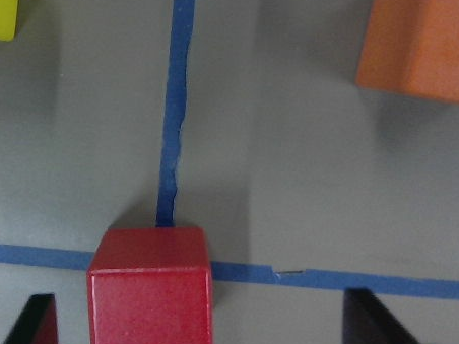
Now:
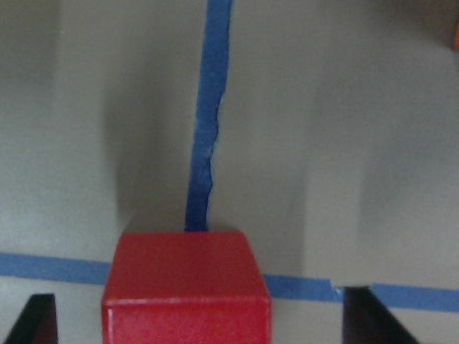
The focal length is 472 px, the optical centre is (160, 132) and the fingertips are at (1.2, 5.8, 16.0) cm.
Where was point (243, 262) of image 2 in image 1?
[196, 246]
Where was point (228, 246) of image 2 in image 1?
[188, 236]
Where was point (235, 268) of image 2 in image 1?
[188, 250]
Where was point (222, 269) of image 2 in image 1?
[179, 251]
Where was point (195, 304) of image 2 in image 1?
[155, 272]
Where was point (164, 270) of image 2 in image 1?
[135, 252]
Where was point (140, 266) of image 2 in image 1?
[118, 249]
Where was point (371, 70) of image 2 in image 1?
[294, 102]
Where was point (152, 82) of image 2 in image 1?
[129, 112]
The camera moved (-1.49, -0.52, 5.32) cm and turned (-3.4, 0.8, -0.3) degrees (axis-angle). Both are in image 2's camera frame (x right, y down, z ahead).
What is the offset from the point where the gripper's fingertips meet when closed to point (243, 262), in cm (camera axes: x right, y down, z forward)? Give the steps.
Same point in image 1: (196, 246)
Lens distortion: small
With the camera's turn undone = (196, 246) rotated by (3.4, -0.8, 0.3) degrees = (188, 217)
Disparity in x = 188 - 243 = -55 px
Pixels from centre = 188 - 160 = 28 px
Depth = (focal length × move right - pixels from centre × move ahead) / disparity = (472 × (-1.49) - 28 × 5.32) / (-55) = (-703.28 - 148.96) / (-55) = -852.24 / (-55) = 15.5 cm
Right of the camera = (x - centre x) × depth / focal length = (243 - 160) × 15.5 / 472 = 2.7 cm
Down from the camera = (y - centre y) × depth / focal length = (262 - 132) × 15.5 / 472 = 4.3 cm
From the fingertips = (right, down, depth) - fingertips = (2.7, 4.3, 15.5) - (1.2, 5.8, 16.0) = (1.5, -1.5, -0.5) cm
Would closing now pinch that exact spot? maybe
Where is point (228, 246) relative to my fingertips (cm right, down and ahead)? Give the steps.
Same point in image 1: (188, 236)
Lens distortion: small
With the camera's turn undone = (188, 236) rotated by (3.4, -0.8, 0.3) degrees = (181, 207)
Disparity in x = 181 - 228 = -47 px
Pixels from centre = 181 - 160 = 21 px
Depth = (focal length × move right - pixels from centre × move ahead) / disparity = (472 × (-1.49) - 21 × 5.32) / (-47) = (-703.28 - 111.72) / (-47) = -815 / (-47) = 17.3 cm
Right of the camera = (x - centre x) × depth / focal length = (228 - 160) × 17.3 / 472 = 2.5 cm
Down from the camera = (y - centre y) × depth / focal length = (246 - 132) × 17.3 / 472 = 4.2 cm
From the fingertips = (right, down, depth) - fingertips = (2.5, 4.2, 17.3) - (1.2, 5.8, 16.0) = (1.3, -1.6, 1.3) cm
Would closing now pinch that exact spot? maybe
